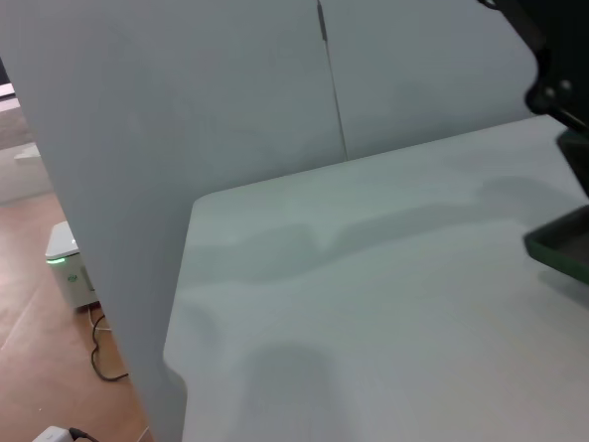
### how far is it pixel (11, 230) to pixel (90, 145)
In metres, please. Round it. Just the number.
2.40

### In this image, which is closer: pixel (11, 230) or pixel (336, 322)?
pixel (336, 322)

### Okay, pixel (506, 307) versus pixel (90, 145): which one's closer to the camera?
pixel (506, 307)

### How far does pixel (336, 347) sit from pixel (506, 307)? In metres, please. Round it. Just the number.
0.12

### In this photo, does pixel (336, 347) lie less than 0.7 m from the point the shot was taken from?
Yes

### Please tell me the depth of pixel (382, 9) as seen from the camera. In metres, please. Round it. Just the number.
0.70

